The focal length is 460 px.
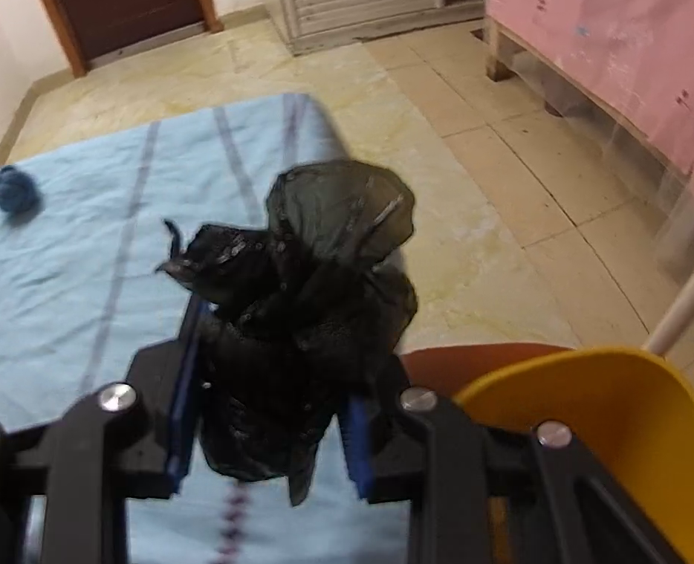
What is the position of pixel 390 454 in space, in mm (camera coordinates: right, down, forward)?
(9, 31, 78)

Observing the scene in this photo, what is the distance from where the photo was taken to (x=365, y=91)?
5.278 ft

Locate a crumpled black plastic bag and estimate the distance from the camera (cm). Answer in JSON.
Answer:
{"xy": [302, 302], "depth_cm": 8.7}

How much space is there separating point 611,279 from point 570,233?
17.7 cm

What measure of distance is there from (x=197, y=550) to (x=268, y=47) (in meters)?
2.182

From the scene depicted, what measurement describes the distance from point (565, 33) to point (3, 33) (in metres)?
2.638

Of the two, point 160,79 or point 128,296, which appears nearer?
point 128,296

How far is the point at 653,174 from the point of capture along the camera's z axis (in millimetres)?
995

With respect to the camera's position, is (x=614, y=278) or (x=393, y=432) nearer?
(x=393, y=432)

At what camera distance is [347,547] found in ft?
0.444

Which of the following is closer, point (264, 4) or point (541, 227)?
point (541, 227)

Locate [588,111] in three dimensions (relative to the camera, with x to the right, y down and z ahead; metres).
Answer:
(0.792, -0.494, 1.243)

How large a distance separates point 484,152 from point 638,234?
0.549 m

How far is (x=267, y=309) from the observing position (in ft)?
0.287

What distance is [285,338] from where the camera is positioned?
8.9 centimetres

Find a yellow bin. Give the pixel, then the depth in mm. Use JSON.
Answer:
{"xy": [621, 443], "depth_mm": 320}

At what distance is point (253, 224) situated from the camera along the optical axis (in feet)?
0.726

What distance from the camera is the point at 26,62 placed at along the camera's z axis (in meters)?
1.870

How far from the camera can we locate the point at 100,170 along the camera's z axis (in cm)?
25.9
